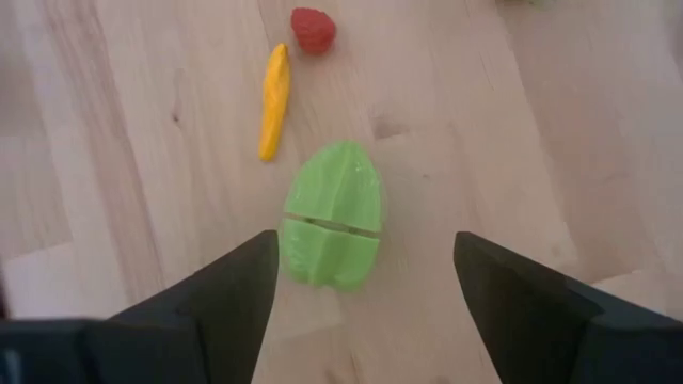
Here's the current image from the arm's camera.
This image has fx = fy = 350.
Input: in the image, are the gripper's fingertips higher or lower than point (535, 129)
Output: Lower
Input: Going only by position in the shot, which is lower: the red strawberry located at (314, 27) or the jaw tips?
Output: The jaw tips
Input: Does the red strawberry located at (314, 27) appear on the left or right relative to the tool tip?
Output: Left
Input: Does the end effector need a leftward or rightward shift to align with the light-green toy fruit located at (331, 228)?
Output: Left
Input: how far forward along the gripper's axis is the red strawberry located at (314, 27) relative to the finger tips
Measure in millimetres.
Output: 114 millimetres
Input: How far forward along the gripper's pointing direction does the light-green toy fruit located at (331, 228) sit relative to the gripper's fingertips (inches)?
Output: 2.0 inches
